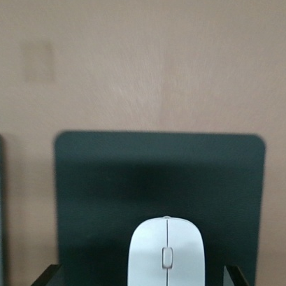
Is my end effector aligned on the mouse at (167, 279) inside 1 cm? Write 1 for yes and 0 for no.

0

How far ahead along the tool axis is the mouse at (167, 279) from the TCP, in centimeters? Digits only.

3.9

